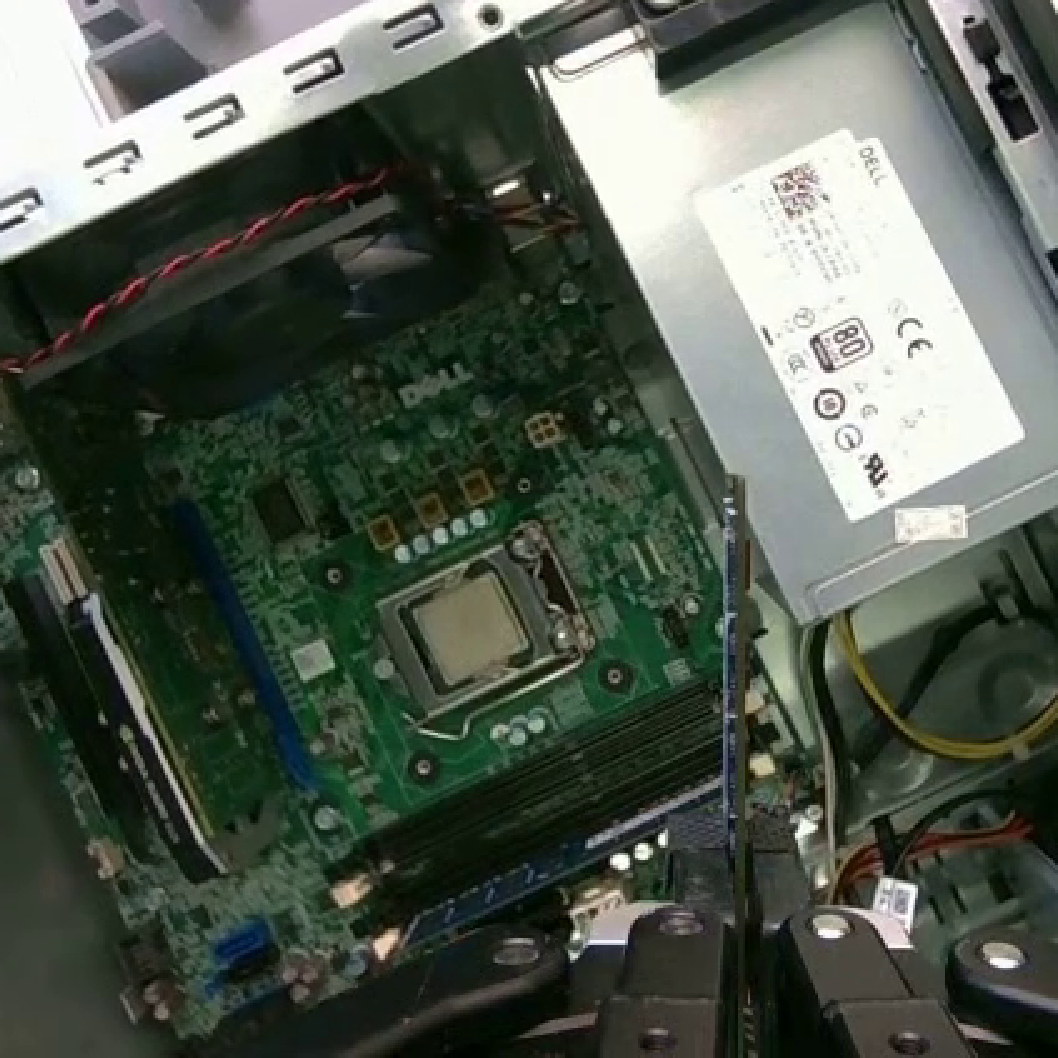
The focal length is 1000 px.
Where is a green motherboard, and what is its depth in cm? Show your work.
Location: (386, 584)
Edges: (46, 744), (682, 494)
Span in the image = √((682 - 46)² + (744 - 494)²) = 683 px
True span ≈ 24.2 cm
Distance = focal length × true span / span in the image = 1000 × 24.2 / 683 = 35.4 cm
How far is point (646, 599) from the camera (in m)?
0.352
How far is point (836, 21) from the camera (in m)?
0.216
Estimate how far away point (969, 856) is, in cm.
35.5
